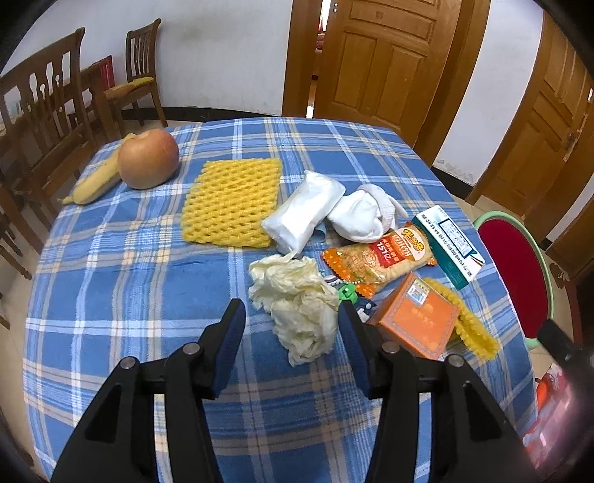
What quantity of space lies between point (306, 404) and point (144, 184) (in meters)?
0.25

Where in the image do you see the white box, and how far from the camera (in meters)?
(449, 245), 0.189 meters

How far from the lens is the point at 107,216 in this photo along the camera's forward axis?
0.19 m

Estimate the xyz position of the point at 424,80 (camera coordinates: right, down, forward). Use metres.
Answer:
(0.781, -0.996, 0.933)

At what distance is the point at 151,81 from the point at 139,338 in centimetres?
173.5

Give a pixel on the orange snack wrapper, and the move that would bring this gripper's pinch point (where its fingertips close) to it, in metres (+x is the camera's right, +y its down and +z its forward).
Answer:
(378, 256), offset (0.066, -0.026, 0.039)

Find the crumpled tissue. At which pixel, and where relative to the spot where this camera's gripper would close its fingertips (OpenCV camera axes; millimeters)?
(297, 303), offset (2, -3, -7)

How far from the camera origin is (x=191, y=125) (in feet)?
1.02

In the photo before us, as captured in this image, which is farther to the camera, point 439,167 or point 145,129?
point 145,129

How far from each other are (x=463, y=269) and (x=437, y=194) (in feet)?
0.47

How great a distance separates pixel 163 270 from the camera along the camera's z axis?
164 millimetres

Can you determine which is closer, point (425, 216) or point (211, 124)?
point (425, 216)

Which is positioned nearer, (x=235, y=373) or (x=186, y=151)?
(x=235, y=373)

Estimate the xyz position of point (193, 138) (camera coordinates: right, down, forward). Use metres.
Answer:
(-0.147, -0.157, 0.286)

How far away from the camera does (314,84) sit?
4.625 ft

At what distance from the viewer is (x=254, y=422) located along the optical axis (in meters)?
0.11

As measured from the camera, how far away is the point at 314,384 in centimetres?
12.9

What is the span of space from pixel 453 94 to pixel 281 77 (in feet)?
3.17

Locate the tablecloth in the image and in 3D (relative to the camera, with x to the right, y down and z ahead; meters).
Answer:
[129,267], at (-0.143, 0.019, 0.160)

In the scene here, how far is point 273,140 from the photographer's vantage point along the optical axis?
29.3 centimetres

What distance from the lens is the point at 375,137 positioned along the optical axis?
0.35 metres
